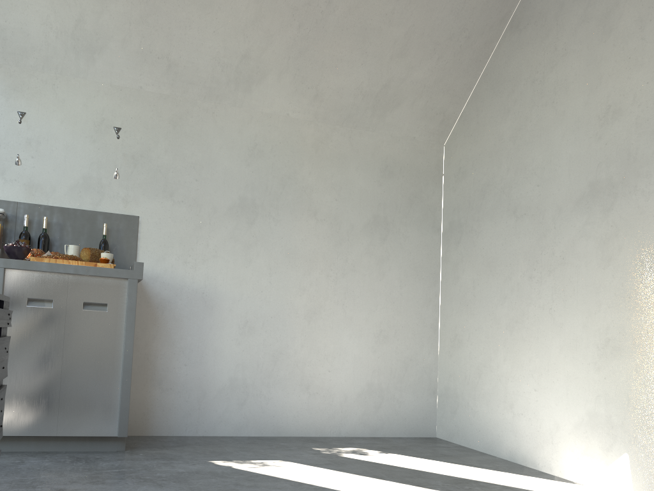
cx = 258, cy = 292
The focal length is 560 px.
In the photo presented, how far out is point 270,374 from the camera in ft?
13.2

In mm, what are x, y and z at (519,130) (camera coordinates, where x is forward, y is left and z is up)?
(3772, -1778, 1096)

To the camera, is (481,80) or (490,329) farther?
(481,80)

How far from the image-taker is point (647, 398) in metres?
2.79

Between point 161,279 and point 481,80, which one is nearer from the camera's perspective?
point 161,279

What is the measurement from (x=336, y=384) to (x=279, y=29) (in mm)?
2519

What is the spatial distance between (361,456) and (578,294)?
1.61 metres

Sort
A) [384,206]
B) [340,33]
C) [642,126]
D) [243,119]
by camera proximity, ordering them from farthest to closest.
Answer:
[384,206]
[243,119]
[340,33]
[642,126]

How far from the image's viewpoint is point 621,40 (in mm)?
3077

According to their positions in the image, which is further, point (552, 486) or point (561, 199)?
point (561, 199)

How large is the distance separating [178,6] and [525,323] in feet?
9.79

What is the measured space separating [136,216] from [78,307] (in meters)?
0.91

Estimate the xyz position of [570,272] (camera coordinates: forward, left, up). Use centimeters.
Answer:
(330, -184, 12)

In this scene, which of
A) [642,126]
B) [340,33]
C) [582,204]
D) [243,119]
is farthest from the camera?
[243,119]

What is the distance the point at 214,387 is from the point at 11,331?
1425 millimetres

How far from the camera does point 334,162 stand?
4278 millimetres

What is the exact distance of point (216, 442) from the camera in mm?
3670

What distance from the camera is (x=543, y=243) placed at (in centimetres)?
351

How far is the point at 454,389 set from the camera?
4241mm

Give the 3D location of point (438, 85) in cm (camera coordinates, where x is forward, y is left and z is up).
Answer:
(420, -137, 156)

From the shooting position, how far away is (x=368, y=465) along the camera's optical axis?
10.7 feet

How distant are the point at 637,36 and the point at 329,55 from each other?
5.92 feet

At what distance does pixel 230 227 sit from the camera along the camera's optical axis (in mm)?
4003
